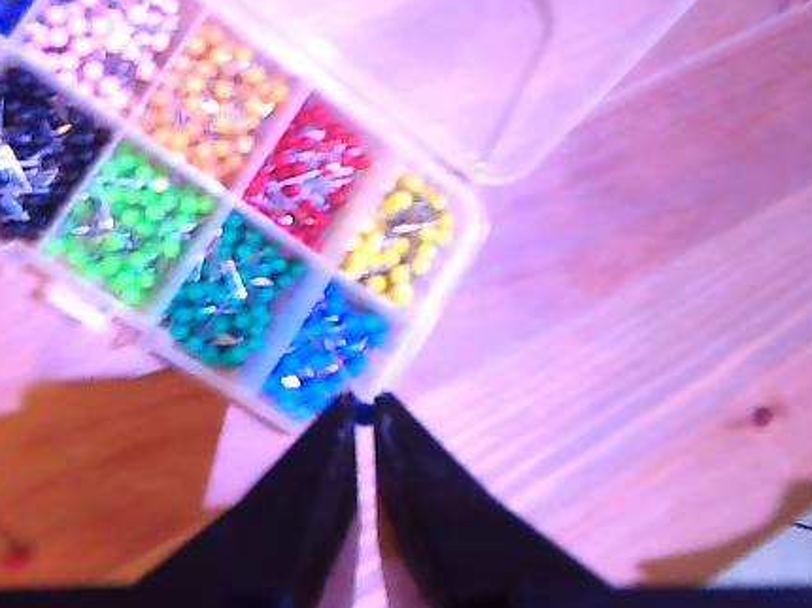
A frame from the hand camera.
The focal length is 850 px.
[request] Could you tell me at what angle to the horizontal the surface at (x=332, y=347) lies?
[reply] 4°
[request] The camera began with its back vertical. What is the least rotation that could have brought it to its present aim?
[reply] 66°
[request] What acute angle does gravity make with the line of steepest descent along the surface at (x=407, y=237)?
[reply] 86°
